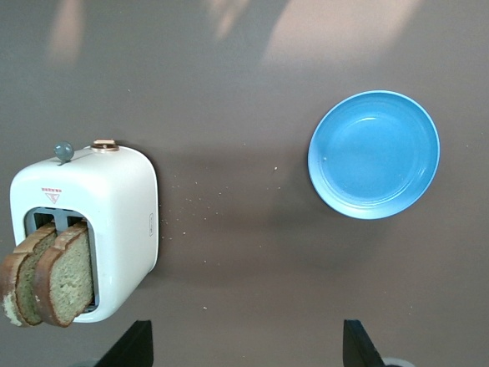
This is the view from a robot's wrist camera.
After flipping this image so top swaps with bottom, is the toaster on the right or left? left
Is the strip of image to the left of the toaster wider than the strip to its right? no
